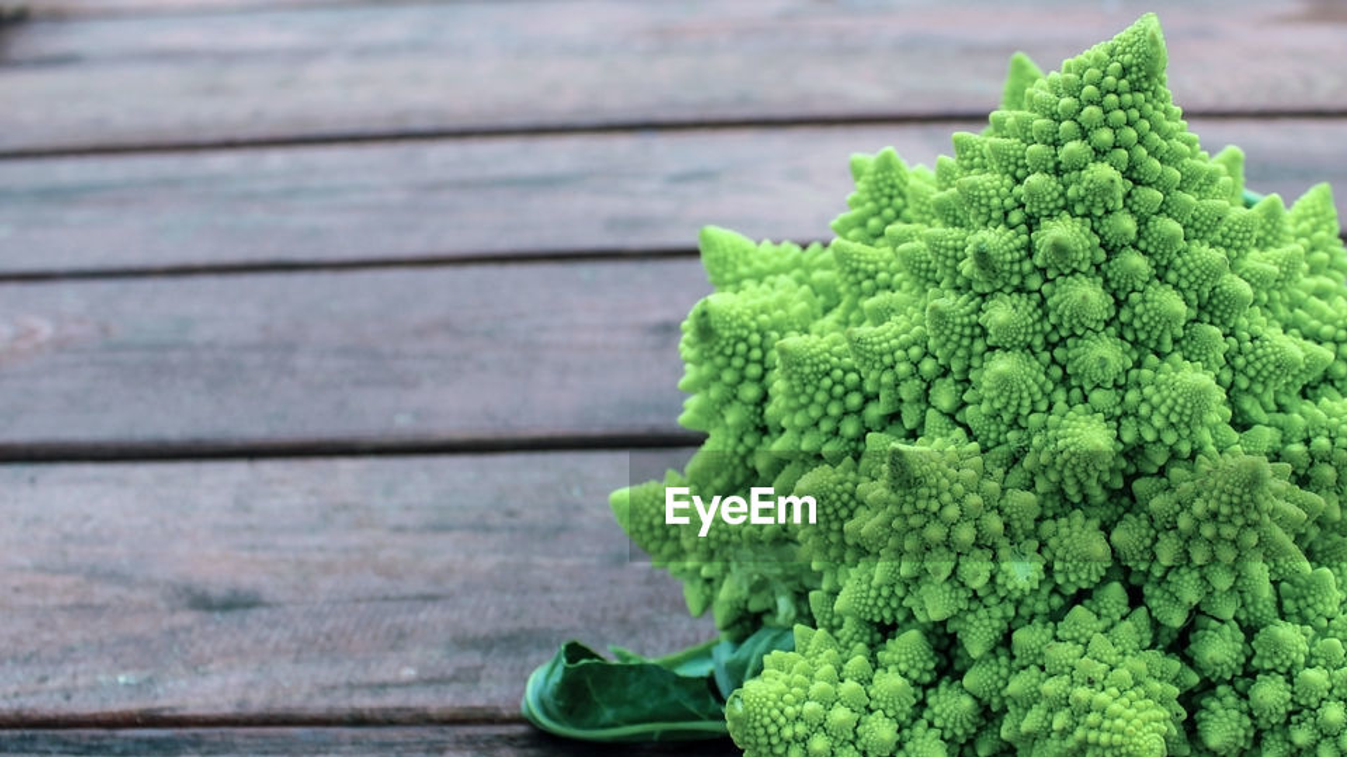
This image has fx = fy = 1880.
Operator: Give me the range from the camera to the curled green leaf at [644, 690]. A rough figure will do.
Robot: 13 inches
